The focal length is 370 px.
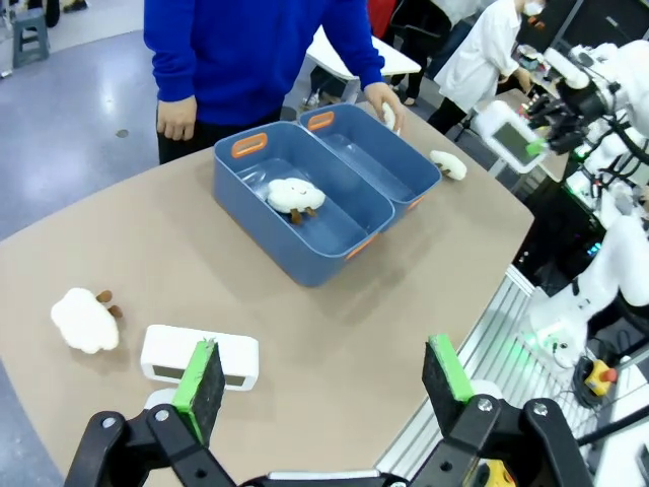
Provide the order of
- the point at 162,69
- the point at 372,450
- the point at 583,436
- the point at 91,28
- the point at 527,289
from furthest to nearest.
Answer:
1. the point at 91,28
2. the point at 527,289
3. the point at 583,436
4. the point at 162,69
5. the point at 372,450

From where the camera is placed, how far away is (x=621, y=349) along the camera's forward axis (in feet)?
6.947

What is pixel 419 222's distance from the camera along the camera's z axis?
76.1cm

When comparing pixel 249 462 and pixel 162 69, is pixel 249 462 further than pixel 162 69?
No

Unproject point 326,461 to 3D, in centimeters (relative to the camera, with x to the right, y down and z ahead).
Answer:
(0.3, 26.9, 41.4)

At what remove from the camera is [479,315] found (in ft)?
2.151

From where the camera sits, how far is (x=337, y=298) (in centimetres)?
57.5

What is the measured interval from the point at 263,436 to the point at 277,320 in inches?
6.61

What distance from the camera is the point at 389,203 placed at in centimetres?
60.8

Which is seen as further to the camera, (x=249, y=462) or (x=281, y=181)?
(x=281, y=181)

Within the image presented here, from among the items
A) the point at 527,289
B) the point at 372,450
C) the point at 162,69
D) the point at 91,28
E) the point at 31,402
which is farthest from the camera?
the point at 91,28

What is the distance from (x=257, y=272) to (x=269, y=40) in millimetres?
484

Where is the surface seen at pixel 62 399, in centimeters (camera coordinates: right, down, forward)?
(-31.9, 18.3, 34.2)

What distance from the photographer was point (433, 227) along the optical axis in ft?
2.521

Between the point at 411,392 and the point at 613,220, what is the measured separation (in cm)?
188.9

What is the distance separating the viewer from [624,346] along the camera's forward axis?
6.931 feet

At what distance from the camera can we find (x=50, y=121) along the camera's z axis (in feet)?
5.667

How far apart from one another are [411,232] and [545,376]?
0.557 meters

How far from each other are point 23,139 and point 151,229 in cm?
193.8

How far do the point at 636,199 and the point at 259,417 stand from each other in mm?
2969

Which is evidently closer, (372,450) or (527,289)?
(372,450)

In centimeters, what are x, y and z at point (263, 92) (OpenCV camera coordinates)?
(-14.0, -36.1, 79.1)

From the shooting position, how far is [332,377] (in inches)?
19.30
